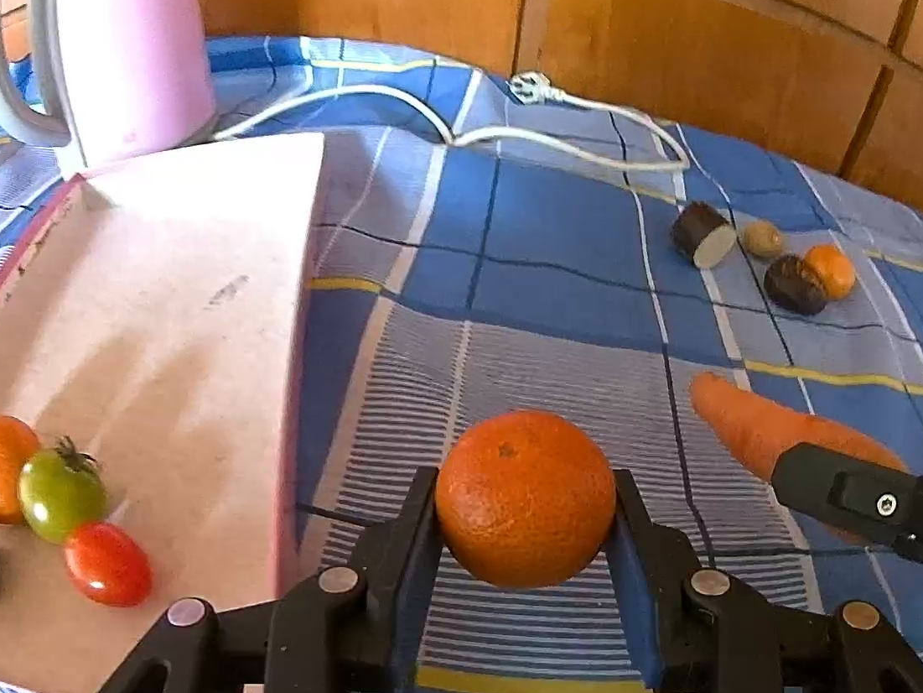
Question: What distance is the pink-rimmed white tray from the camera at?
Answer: 188 millimeters.

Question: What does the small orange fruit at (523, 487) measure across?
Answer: 36 millimeters.

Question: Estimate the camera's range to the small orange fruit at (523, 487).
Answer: 93 millimeters.

